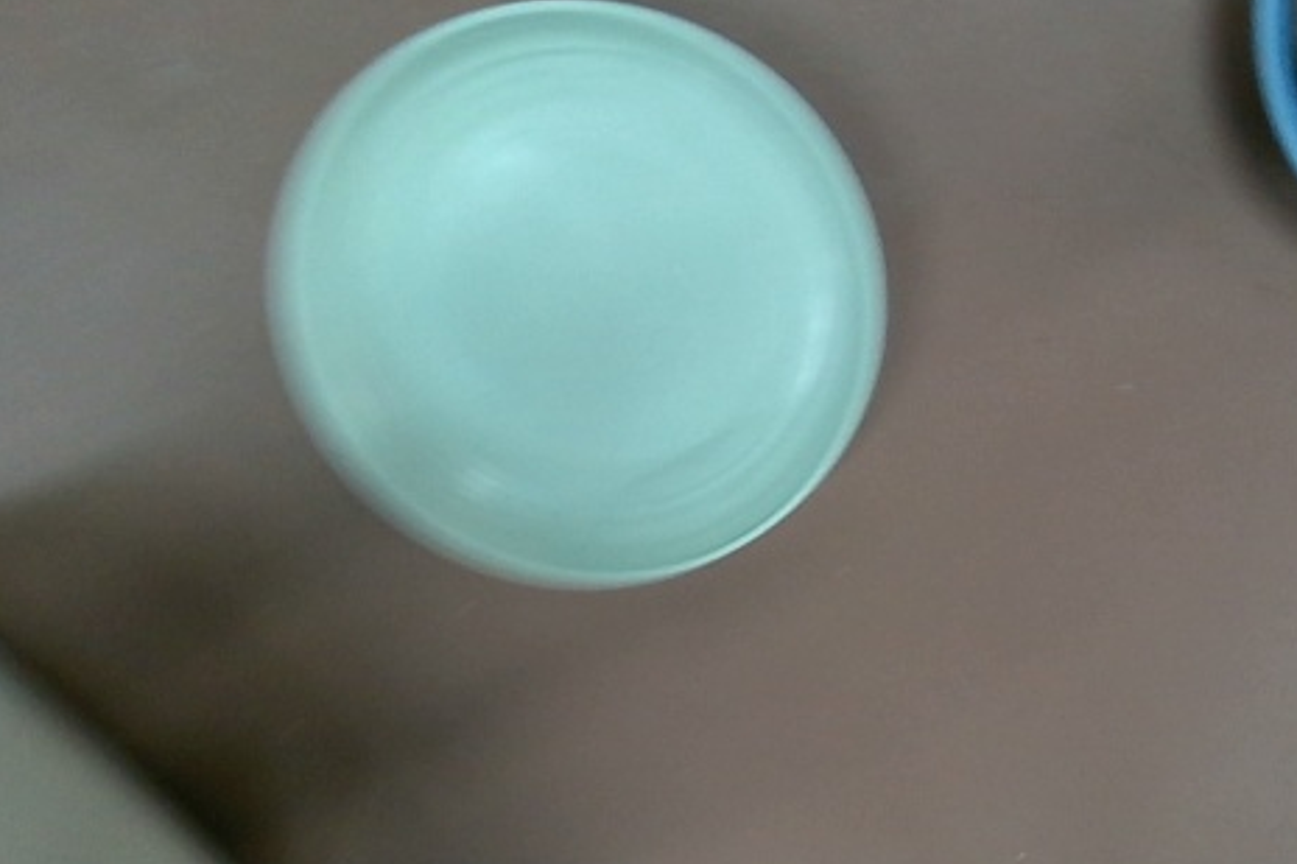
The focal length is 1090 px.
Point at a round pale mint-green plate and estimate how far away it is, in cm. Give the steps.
Location: (577, 292)
Opposite edges: (269, 294), (887, 294)
Size in pixels = 887 - 269 = 618 px
Real size: about 21.6 cm
Depth = focal length * real size / size in pixels = 1090 * 21.6 / 618 = 38.1 cm
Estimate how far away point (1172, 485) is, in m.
0.448
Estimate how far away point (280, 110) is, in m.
0.352
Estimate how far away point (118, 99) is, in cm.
34.5
